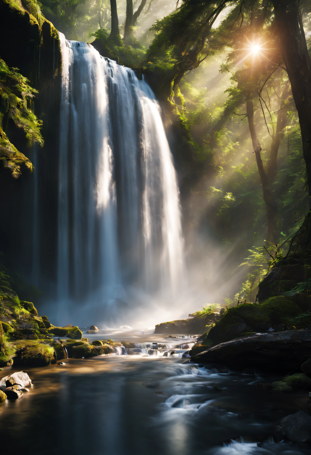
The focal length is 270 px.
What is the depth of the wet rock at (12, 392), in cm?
446.9
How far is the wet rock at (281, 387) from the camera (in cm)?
455.1
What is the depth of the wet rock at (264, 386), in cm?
482.0
